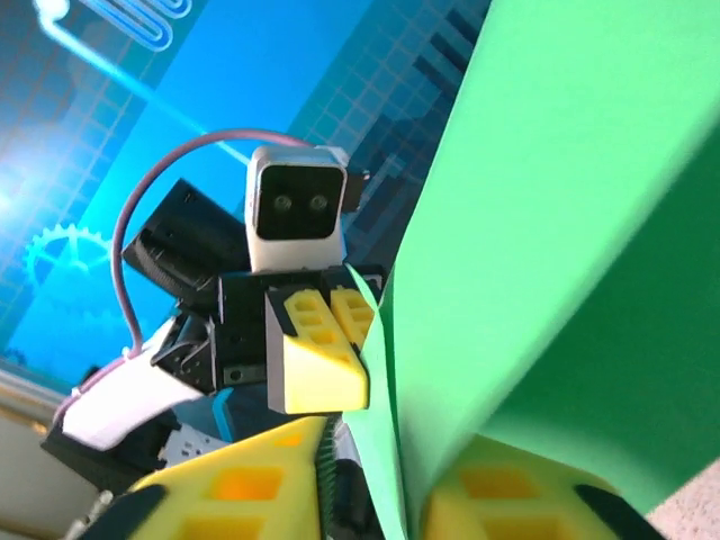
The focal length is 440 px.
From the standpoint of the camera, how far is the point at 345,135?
0.743 meters

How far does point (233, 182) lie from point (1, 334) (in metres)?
0.499

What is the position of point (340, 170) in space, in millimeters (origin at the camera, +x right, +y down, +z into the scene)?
(-10, -50, 212)

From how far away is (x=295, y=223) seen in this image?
22.2cm

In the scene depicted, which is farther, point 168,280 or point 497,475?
point 168,280

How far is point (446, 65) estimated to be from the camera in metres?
0.734

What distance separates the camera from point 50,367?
0.794 metres

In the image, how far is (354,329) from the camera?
0.187m

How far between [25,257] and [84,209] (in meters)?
0.132

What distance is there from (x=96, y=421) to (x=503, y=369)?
471mm

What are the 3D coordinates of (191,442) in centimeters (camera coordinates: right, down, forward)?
(-20.0, 19.8, 51.6)

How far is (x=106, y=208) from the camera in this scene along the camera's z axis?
71.4 centimetres

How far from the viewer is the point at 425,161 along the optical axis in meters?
0.783

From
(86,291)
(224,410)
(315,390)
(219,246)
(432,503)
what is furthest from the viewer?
(224,410)

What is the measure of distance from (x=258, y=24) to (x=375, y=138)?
0.250m

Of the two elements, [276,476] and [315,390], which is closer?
[276,476]

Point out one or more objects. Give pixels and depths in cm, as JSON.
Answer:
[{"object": "paper", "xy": [563, 225], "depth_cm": 5.6}]

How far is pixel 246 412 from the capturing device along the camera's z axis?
2.822 feet
